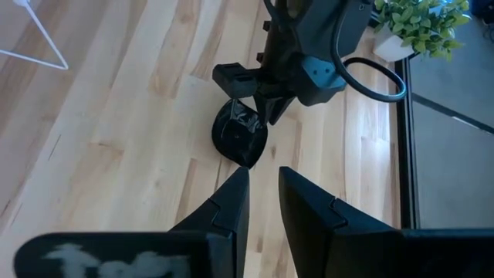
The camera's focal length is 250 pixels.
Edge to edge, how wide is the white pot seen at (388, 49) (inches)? I'd put it at 2.9 in.
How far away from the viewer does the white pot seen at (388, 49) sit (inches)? It's roughly 21.2 in from the lens.
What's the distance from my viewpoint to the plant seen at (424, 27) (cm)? It's about 45.9 cm away.
